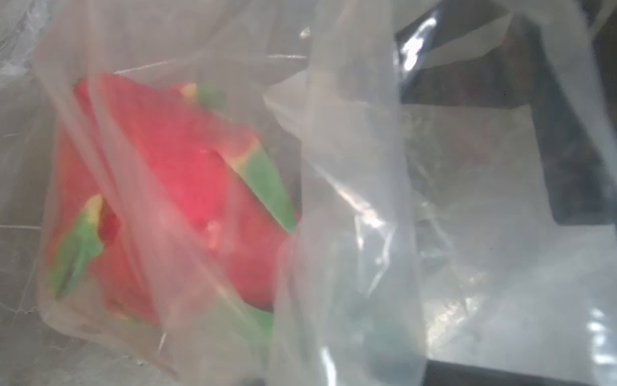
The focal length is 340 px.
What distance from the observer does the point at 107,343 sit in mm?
173

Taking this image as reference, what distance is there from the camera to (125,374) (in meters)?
0.175

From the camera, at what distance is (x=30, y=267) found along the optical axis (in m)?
0.172

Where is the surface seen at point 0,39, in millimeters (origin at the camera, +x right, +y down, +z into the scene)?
(-193, -91, 185)

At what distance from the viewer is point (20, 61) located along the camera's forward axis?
0.186m

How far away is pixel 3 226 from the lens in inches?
6.78

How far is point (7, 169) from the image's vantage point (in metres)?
0.177

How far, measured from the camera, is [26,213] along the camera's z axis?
176 mm

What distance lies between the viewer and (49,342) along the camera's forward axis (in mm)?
169

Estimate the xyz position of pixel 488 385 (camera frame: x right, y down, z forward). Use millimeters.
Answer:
(40, 42, 84)

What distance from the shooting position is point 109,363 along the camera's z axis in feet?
0.570
